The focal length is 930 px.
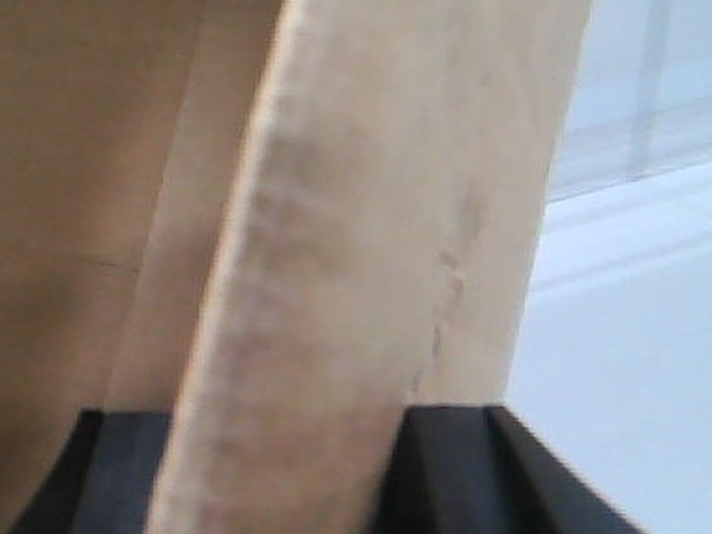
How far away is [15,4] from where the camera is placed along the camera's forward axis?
1.195 ft

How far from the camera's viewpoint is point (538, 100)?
163 mm

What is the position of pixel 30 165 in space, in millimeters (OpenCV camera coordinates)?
(-128, -40, 354)

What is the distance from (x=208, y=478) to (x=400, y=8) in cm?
4.8

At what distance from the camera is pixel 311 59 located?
0.076 meters

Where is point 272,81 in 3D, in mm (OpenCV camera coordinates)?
(-7, -15, 74)

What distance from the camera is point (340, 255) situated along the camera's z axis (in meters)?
0.083

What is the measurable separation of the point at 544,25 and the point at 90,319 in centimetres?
23.6

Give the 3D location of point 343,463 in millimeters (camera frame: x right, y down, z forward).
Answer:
(-1, 19, 90)

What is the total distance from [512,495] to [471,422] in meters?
0.011

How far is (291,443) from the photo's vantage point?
0.078 m

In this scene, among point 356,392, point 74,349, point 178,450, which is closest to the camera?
point 178,450

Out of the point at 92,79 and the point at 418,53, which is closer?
the point at 418,53

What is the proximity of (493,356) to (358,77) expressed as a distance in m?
0.101

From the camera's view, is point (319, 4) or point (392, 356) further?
point (392, 356)

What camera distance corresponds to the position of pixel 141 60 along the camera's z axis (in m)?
0.347

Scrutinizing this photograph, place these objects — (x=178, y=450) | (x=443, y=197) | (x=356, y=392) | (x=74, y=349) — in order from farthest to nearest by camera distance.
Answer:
(x=74, y=349) → (x=443, y=197) → (x=356, y=392) → (x=178, y=450)

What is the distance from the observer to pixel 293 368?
77mm

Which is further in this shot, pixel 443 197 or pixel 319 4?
pixel 443 197

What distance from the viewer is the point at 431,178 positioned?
10.8 centimetres

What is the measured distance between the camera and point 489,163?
5.12 inches

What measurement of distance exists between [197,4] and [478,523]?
290mm
